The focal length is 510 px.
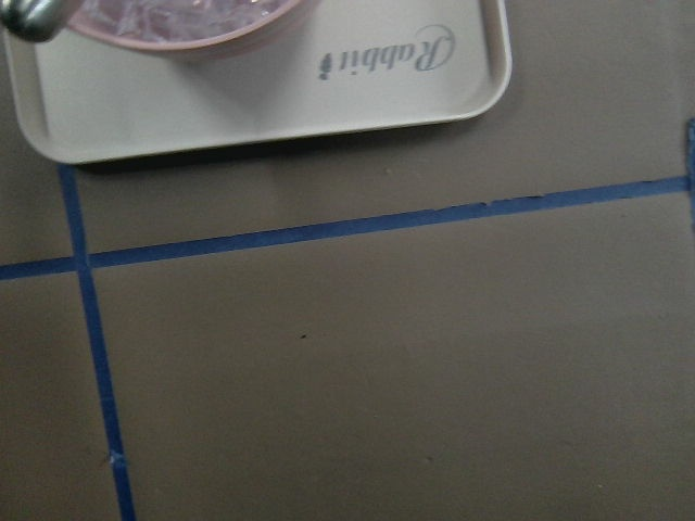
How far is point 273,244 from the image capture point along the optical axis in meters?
0.331

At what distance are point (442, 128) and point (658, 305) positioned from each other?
18.2 centimetres

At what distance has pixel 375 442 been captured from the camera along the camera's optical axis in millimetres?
337

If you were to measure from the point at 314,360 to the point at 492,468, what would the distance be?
0.139 metres

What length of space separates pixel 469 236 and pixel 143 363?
9.09 inches

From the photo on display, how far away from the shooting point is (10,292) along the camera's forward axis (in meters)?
0.335

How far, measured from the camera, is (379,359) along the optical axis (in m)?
0.334

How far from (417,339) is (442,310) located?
2.5cm

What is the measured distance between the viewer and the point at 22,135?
329 millimetres

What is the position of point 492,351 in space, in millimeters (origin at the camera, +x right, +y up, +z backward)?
(95, -58, -333)

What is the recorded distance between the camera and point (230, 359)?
335mm

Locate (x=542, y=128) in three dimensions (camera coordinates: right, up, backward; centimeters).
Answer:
(12.5, 8.7, -32.4)

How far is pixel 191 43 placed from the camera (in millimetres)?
227

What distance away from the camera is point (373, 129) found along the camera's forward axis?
31.8cm

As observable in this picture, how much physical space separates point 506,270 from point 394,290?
74 mm

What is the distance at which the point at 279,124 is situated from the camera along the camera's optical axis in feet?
1.054

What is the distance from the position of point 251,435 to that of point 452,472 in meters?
0.137

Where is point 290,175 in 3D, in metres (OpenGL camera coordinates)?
(-0.037, 0.057, -0.328)
